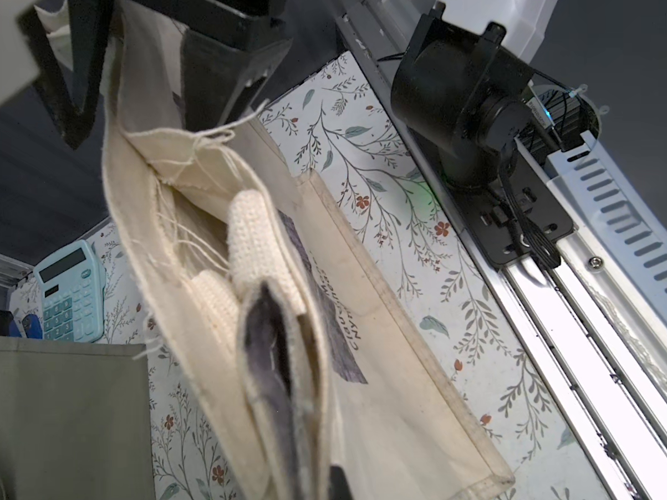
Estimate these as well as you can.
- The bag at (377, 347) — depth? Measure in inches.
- 13.6 inches.
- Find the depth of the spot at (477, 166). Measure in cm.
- 34.6 centimetres.
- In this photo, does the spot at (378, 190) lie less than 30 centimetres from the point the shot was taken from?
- No.
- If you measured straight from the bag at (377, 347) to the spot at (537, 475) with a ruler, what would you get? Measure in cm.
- 14.8 centimetres.
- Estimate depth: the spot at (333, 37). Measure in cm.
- 58.0 centimetres.
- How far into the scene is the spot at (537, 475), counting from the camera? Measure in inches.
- 11.1 inches.
